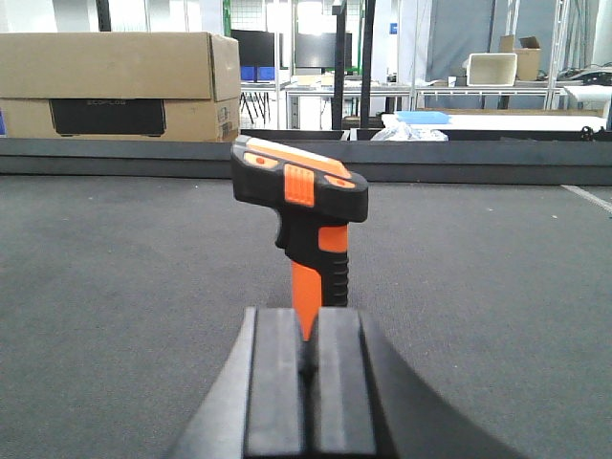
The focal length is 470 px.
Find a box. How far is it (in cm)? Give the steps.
Position in the image: (98, 85)
Endpoints: (120, 32), (120, 139)
Span in the image = 139 - 32 = 107 px
Physical span ≈ 21.8 cm
Depth = focal length × physical span / span in the image = 470 × 21.8 / 107 = 95.8 cm
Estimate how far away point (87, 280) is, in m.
0.557
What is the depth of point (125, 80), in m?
0.995
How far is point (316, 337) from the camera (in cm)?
9.9
